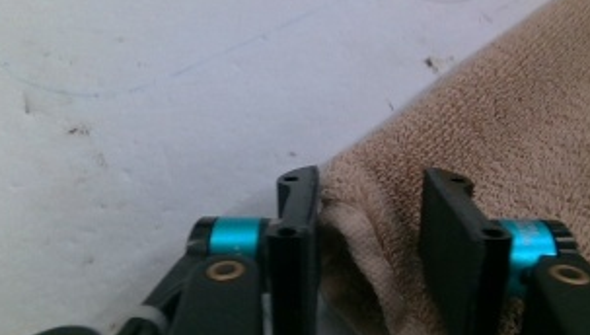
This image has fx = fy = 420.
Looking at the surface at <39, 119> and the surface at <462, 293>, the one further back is the surface at <39, 119>.
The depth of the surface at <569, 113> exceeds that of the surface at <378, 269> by 0.047 m.
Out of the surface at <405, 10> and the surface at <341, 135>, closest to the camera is the surface at <341, 135>.
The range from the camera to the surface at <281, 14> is 0.146 m.
